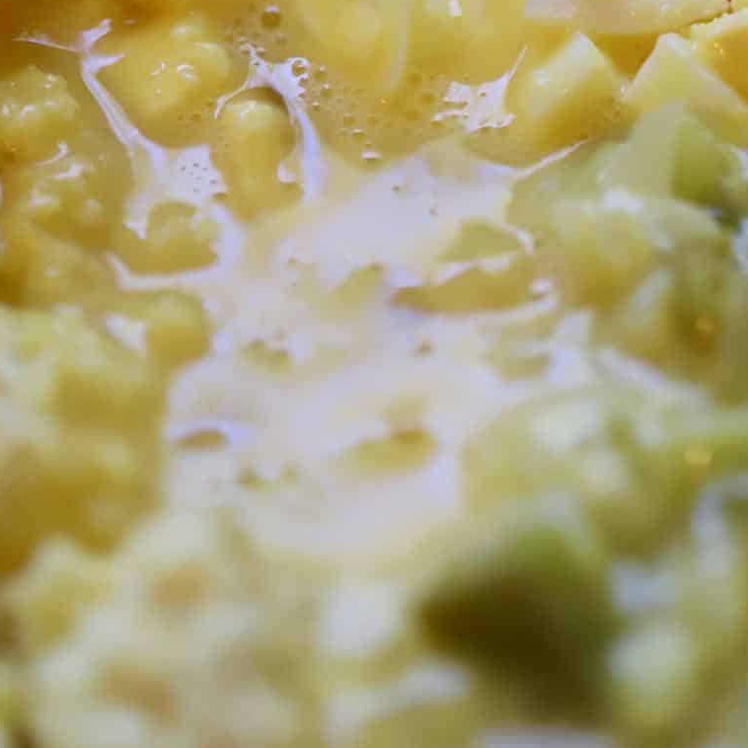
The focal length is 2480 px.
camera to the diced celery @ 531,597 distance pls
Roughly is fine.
About 0.15 m.
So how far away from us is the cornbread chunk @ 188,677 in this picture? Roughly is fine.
0.15 m from the camera.
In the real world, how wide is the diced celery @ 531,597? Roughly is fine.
Approximately 0.01 m.
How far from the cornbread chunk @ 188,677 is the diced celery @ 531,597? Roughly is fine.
They're about 0.02 m apart.
